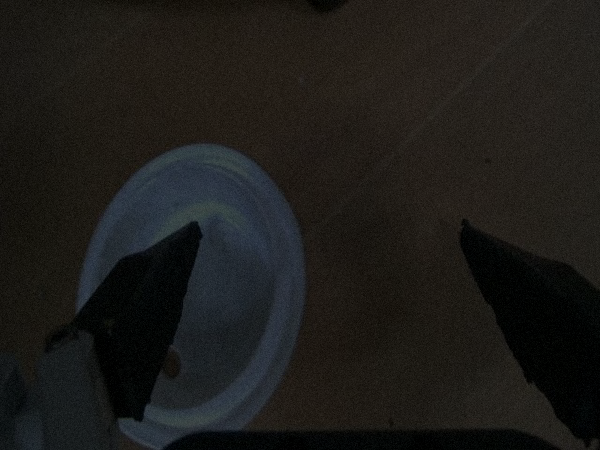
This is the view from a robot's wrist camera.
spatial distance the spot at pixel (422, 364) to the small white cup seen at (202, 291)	0.108 meters
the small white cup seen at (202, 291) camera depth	0.150 meters
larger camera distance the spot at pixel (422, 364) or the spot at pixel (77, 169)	the spot at pixel (77, 169)
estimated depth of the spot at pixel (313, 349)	0.142 meters
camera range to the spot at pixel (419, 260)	0.148 meters
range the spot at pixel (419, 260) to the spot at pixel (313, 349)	0.061 meters
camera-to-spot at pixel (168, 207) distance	0.151 meters
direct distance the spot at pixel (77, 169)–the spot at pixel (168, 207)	0.064 meters
